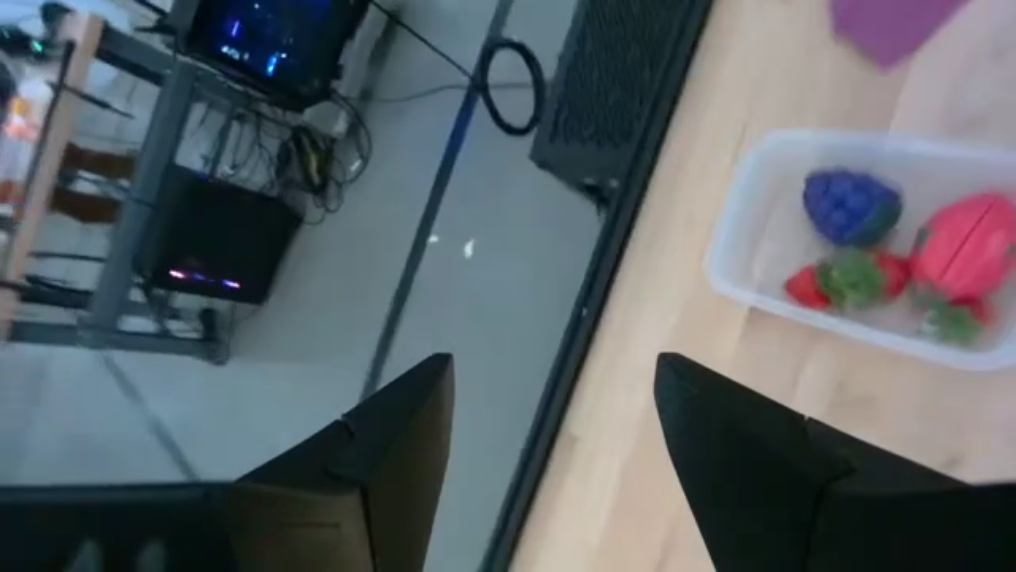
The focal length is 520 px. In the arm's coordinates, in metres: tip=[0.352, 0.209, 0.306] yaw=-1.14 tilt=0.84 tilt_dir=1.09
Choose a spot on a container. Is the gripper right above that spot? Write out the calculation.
Container: at (767, 240)
Where the gripper would land: (781, 418)
Offset right in the picture: about 0.008 m (measured parallel to the ground, though from here the point appears left of the landing spot)
Offset up in the picture: about 0.130 m
Picture right, in the arm's axes = (cos(yaw), sin(yaw)) = (cos(-1.14), sin(-1.14)) = (0.418, -0.909)
Picture up, in the arm's axes = (-sin(yaw), cos(yaw)) = (0.909, 0.418)
Move = offset right * picture right + offset up * picture up = 0.008 * (0.418, -0.909) + 0.130 * (0.909, 0.418) = (0.122, 0.047) m
Target = tip + move = (0.352, 0.209) + (0.122, 0.047) = (0.474, 0.256) m
Distance to move = sqrt(0.122^2 + 0.047^2) = 0.131 m
Lined up (within 0.02 m)? 0.131 >= 0.02, so no
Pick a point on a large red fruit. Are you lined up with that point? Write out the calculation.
Large red fruit: at (964, 247)
Where the gripper would land: (781, 418)
Offset right in the picture: about 0.111 m
Offset up in the picture: about 0.089 m
Picture right, in the arm's axes = (cos(yaw), sin(yaw)) = (cos(-1.14), sin(-1.14)) = (0.418, -0.909)
Picture up, in the arm's axes = (-sin(yaw), cos(yaw)) = (0.909, 0.418)
Move = offset right * picture right + offset up * picture up = 0.111 * (0.418, -0.909) + 0.089 * (0.909, 0.418) = (0.127, -0.064) m
Target = tip + move = (0.352, 0.209) + (0.127, -0.064) = (0.479, 0.145) m
Distance to move = sqrt(0.127^2 + (-0.064)^2) = 0.142 m
Lined up (within 0.02 m)? 0.142 >= 0.02, so no
